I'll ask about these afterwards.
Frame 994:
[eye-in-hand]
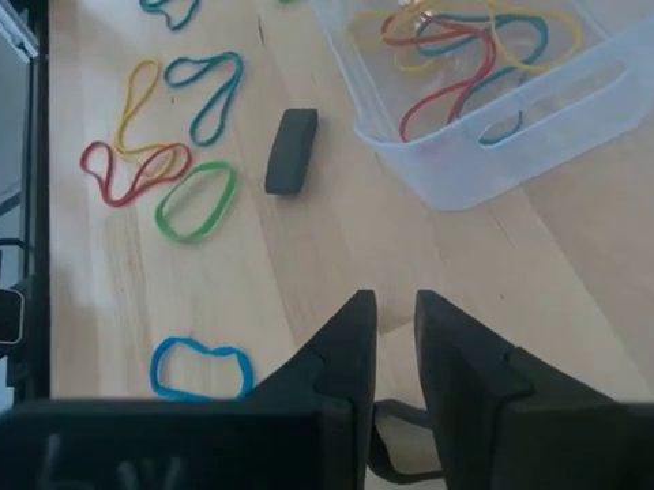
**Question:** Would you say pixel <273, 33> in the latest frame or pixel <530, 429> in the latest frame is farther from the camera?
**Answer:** Of the two, pixel <273, 33> in the latest frame and pixel <530, 429> in the latest frame, the farther is pixel <273, 33> in the latest frame.

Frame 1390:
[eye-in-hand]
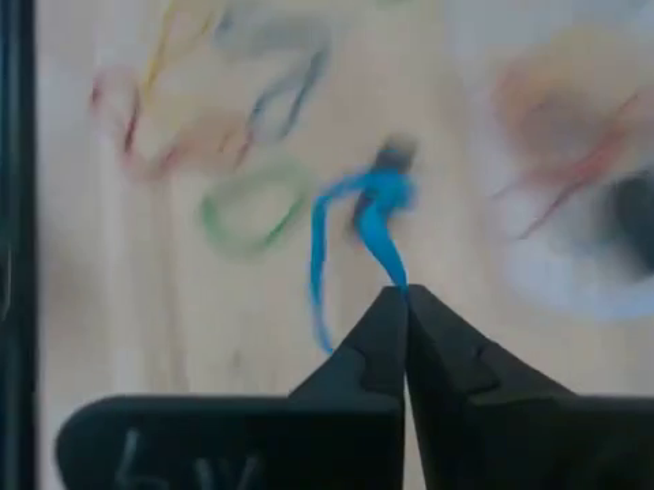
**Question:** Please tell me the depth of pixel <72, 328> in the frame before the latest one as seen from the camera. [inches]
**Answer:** The estimated depth of pixel <72, 328> in the frame before the latest one from the camera is 12.6 in.

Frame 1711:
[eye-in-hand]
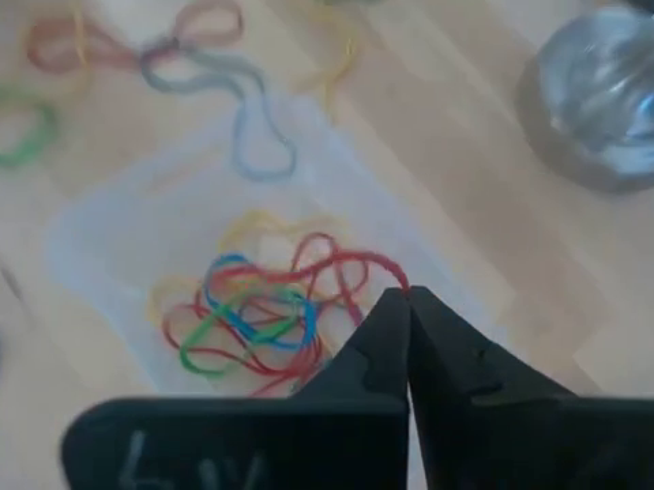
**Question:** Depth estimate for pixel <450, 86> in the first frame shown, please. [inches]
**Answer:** The scene depth at pixel <450, 86> in the first frame shown is 9.7 in.

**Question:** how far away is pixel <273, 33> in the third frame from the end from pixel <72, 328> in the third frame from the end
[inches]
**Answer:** Straight-line distance, pixel <72, 328> in the third frame from the end to pixel <273, 33> in the third frame from the end: 10.2 in.

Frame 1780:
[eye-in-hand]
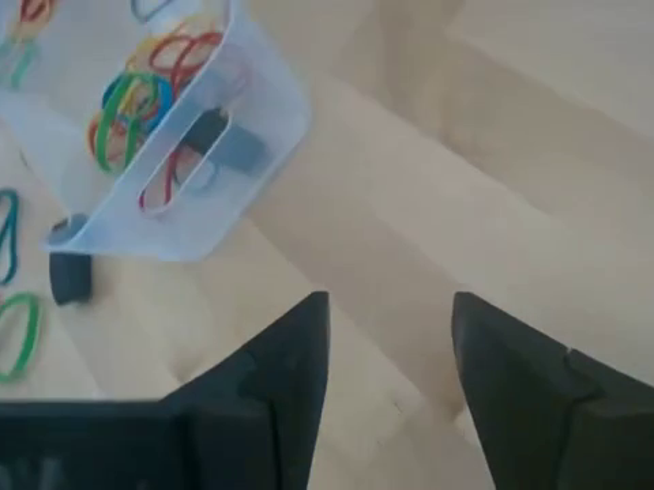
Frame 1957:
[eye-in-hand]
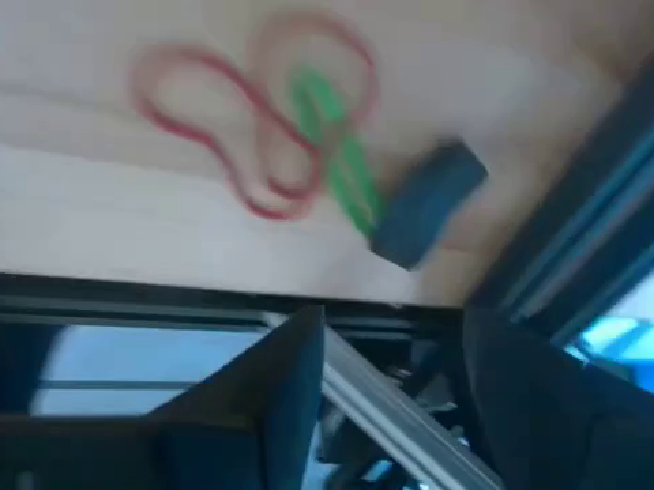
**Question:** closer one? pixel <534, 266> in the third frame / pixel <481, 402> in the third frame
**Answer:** The nearer to the camera, of pixel <534, 266> in the third frame and pixel <481, 402> in the third frame, is pixel <481, 402> in the third frame.

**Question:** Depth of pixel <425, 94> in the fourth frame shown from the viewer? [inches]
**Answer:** From the lens, pixel <425, 94> in the fourth frame shown is about 8.6 in away.

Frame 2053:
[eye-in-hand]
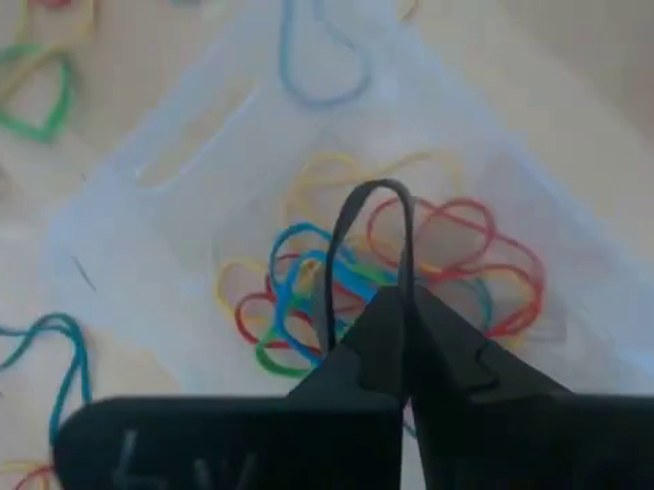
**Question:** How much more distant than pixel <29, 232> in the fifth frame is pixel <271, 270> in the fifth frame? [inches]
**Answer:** Taking pixel <29, 232> in the fifth frame as the reference, pixel <271, 270> in the fifth frame is farther away by 1.3 in.

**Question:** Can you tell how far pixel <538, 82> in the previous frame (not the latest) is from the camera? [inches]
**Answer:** In camera coordinates, pixel <538, 82> in the previous frame (not the latest) has a depth of 6.0 in.

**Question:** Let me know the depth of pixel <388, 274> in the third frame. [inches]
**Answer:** Looking through the camera, pixel <388, 274> in the third frame is about 11.2 in away.

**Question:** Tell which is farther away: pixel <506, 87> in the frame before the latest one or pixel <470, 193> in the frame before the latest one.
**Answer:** Of the pair pixel <506, 87> in the frame before the latest one and pixel <470, 193> in the frame before the latest one, the one farther out is pixel <470, 193> in the frame before the latest one.

